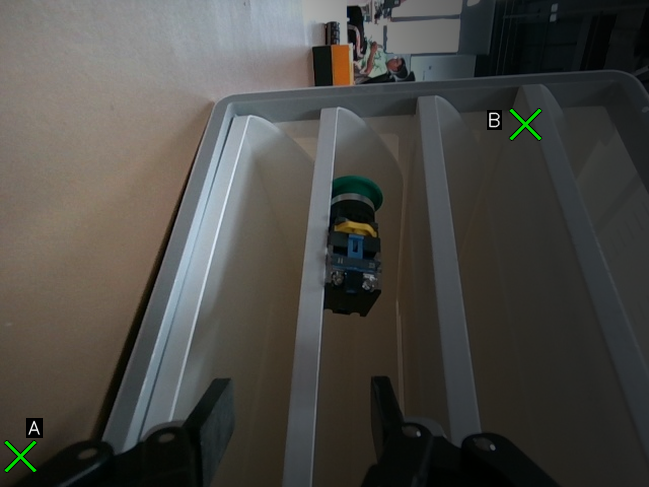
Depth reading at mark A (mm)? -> about 135 millimetres
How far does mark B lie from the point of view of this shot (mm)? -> about 247 millimetres
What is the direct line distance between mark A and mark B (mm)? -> about 297 millimetres
